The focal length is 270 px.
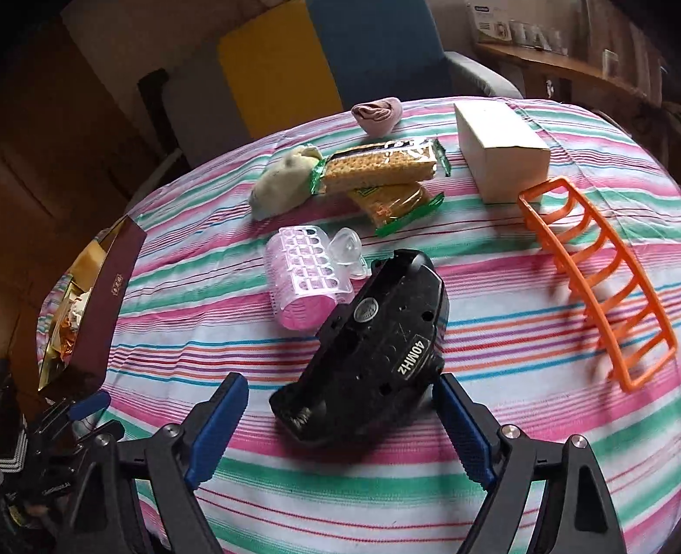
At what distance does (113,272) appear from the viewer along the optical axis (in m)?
0.270

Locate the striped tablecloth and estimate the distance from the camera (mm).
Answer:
[428, 488], 85 mm

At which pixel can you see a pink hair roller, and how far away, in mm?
[304, 275], 146 mm

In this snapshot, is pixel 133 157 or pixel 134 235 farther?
pixel 133 157

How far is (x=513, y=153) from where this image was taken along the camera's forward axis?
135 millimetres

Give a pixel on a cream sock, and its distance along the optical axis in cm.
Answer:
(284,183), 21.8 cm

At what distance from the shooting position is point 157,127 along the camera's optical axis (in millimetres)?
947

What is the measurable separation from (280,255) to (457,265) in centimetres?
10.8

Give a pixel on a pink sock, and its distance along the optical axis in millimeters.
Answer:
(378, 114), 249 millimeters

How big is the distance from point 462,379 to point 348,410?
5.8 centimetres

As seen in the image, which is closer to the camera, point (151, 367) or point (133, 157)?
point (151, 367)

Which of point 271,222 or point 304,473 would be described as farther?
point 271,222

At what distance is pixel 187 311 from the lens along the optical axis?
0.210 meters

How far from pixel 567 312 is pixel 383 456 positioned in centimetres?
12.8

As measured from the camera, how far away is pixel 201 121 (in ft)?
2.847

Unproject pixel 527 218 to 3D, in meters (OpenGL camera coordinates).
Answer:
(0.127, 0.043, -0.148)

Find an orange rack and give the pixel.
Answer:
(602, 275)

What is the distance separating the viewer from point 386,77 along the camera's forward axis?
67.4cm

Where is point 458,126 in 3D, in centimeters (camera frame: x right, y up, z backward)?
(10.6, 14.0, -19.9)

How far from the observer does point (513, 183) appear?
5.91 inches

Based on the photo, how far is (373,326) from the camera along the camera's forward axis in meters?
0.119

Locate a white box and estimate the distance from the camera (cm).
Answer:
[502, 148], 13.7 cm

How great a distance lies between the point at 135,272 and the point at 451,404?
0.407 metres
